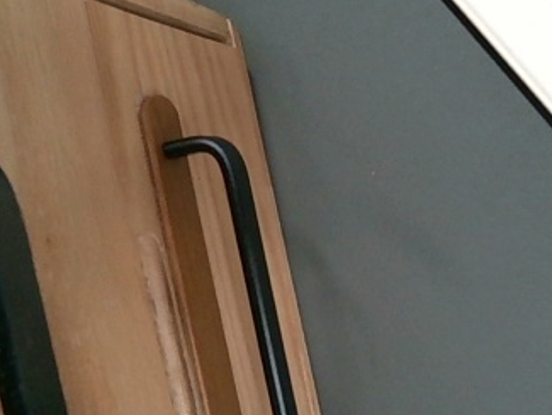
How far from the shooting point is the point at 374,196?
0.393 metres

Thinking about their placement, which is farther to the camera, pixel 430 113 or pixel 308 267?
pixel 308 267

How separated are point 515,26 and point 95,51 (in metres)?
0.228

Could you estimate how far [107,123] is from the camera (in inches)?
9.65

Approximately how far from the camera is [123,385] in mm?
222

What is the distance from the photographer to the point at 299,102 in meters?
0.402

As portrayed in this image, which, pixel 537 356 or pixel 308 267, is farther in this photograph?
pixel 308 267

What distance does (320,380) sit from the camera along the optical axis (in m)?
0.420

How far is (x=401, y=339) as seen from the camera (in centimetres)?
39.8

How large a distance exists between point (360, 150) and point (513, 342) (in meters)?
0.142

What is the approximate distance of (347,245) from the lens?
403 mm

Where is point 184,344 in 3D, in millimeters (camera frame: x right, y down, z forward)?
(-37, 56, 267)

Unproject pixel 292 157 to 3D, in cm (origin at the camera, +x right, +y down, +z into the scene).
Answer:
(1.1, -3.1, 40.8)

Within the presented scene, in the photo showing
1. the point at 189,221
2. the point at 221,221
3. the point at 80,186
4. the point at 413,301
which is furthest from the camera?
the point at 413,301

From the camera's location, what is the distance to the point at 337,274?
407 mm

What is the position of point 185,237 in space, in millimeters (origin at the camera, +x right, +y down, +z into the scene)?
(-39, 13, 282)

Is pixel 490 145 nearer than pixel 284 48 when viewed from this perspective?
Yes

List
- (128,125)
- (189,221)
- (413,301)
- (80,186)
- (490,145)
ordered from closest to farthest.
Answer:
(80,186) → (128,125) → (189,221) → (490,145) → (413,301)

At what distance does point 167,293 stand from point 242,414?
7.8 cm

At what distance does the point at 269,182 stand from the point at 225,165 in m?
0.128

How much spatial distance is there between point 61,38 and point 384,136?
0.212 metres

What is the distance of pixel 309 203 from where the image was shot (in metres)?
0.408

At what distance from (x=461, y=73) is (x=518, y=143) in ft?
0.165
